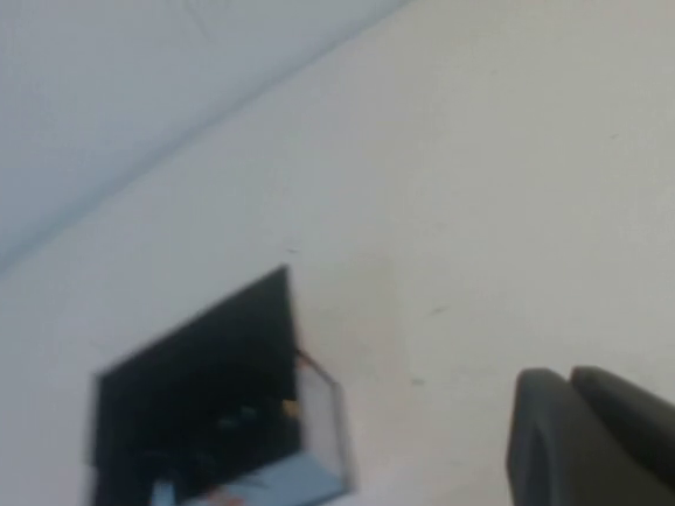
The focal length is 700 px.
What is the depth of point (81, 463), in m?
0.529
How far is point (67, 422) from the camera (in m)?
0.580
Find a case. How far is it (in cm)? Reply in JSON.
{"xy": [190, 363], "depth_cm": 42.6}
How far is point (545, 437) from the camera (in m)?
0.091
